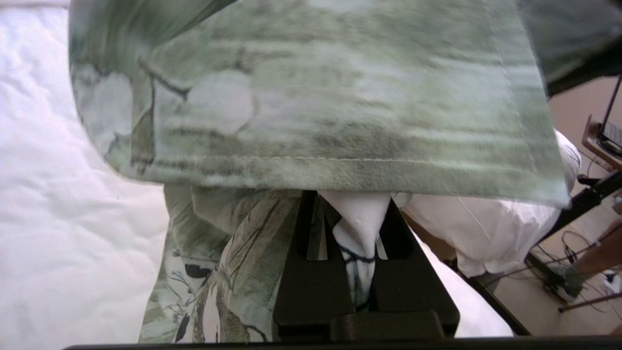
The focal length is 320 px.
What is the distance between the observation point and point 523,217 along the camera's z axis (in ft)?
2.769

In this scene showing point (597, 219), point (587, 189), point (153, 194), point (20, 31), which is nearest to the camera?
point (153, 194)

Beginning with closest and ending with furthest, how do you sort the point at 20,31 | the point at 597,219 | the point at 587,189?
1. the point at 20,31
2. the point at 587,189
3. the point at 597,219

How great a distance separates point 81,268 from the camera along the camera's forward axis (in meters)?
0.329

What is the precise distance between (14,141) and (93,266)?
0.756 feet

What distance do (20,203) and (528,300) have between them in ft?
5.578

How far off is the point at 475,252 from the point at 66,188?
1025 mm

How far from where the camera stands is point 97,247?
343 mm

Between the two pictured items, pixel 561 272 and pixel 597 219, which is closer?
pixel 561 272

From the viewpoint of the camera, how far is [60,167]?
1.336 ft

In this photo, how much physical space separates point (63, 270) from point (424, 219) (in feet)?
3.274

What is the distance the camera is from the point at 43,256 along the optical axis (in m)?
0.329

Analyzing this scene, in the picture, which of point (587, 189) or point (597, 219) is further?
point (597, 219)

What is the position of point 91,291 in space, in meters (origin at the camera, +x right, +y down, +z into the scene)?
(-0.224, 0.115, 0.320)

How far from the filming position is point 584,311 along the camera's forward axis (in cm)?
138.9

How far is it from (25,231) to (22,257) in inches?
1.29

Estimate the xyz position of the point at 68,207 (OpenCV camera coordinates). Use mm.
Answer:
(-286, 33, 369)

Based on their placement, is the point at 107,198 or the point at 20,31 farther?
the point at 20,31

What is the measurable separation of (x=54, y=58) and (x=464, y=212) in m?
1.059

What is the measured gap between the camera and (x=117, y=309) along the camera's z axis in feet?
1.050

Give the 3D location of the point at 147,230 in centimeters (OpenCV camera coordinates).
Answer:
(-19.2, 6.0, 37.0)

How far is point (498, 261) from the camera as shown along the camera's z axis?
94.7 centimetres

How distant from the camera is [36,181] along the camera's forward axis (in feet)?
1.262
